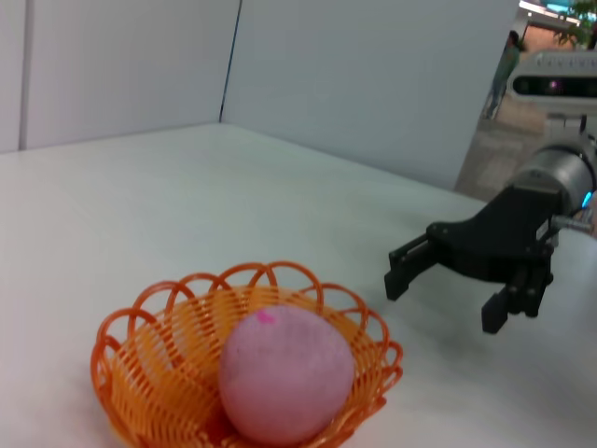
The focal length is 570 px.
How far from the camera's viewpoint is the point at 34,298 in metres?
0.326

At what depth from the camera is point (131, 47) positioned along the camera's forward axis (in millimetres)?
644

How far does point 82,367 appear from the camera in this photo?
280 mm

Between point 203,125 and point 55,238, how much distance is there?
45.8 centimetres

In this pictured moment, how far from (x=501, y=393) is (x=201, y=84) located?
1.959 ft

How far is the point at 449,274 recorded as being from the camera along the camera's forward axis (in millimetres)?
502

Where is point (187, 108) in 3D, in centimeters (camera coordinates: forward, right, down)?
(78.3, -14.3, -16.2)

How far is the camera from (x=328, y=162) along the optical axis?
0.791 meters

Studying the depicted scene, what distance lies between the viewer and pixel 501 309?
1.053ft

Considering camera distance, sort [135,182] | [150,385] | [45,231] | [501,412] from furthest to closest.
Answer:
[135,182]
[45,231]
[501,412]
[150,385]

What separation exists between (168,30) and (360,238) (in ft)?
1.193

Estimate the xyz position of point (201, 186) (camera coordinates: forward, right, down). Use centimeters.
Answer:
(57.6, -9.3, -4.1)

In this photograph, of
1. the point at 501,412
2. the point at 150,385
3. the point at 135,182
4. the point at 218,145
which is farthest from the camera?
the point at 218,145

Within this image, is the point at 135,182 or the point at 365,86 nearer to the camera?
the point at 135,182

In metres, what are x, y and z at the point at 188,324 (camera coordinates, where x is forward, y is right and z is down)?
(0.287, -0.052, 0.049)

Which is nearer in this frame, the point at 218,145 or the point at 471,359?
the point at 471,359

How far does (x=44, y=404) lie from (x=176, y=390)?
5.7 cm

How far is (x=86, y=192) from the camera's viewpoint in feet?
1.613

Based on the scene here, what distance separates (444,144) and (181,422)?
0.633 meters

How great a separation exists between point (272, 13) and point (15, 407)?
693 mm

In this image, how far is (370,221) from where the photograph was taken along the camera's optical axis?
592 millimetres

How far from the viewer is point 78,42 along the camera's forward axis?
1.881 feet

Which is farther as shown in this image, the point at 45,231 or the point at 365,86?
the point at 365,86
